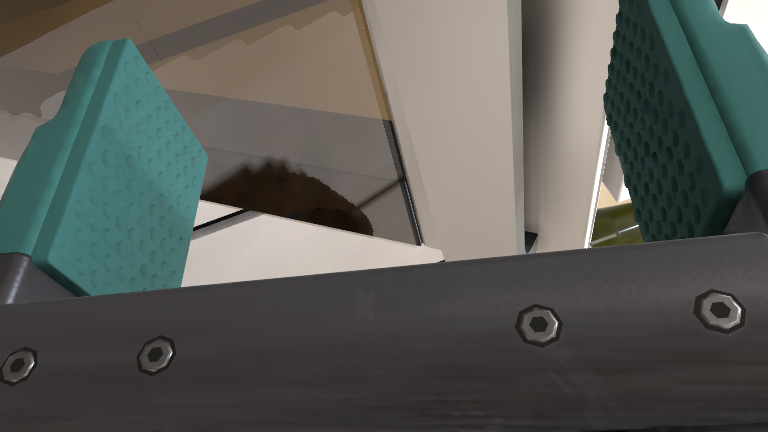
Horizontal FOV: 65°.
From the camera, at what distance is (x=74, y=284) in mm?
96

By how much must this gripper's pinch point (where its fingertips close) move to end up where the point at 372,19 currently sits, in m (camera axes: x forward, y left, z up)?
(0.107, 0.004, 0.046)

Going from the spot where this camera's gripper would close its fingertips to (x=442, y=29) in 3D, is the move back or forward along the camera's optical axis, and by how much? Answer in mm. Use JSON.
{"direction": "forward", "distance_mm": 25}

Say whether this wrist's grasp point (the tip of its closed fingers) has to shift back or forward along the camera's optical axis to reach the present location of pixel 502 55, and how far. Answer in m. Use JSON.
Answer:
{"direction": "forward", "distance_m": 0.026}

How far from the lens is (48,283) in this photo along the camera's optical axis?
94 millimetres

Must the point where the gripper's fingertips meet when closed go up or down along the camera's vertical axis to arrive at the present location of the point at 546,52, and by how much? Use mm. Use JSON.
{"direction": "up", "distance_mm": 29}

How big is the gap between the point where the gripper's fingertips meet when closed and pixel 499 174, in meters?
0.085

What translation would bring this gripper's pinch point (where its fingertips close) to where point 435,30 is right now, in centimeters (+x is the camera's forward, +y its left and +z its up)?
(2.6, -1.4, 1.7)

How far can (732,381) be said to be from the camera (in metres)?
0.056

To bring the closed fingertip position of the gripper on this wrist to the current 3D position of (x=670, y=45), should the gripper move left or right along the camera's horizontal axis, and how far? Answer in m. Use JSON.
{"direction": "right", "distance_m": 0.044}

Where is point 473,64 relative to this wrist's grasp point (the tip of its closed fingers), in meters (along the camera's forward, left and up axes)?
(0.032, -0.024, 0.010)

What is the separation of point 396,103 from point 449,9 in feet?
0.413

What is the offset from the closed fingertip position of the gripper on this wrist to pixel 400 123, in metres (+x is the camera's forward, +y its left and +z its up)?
(0.155, -0.008, 0.013)

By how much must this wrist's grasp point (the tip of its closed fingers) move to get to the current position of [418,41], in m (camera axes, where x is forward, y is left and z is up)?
(0.032, -0.010, 0.016)

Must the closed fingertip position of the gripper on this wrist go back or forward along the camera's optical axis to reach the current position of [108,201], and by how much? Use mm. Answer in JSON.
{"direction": "back", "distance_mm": 21}

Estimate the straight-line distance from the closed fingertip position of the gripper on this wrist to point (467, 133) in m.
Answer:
0.065

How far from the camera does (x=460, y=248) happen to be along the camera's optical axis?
26.0 cm

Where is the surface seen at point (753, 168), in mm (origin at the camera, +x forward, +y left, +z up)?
(76, -47, 6)
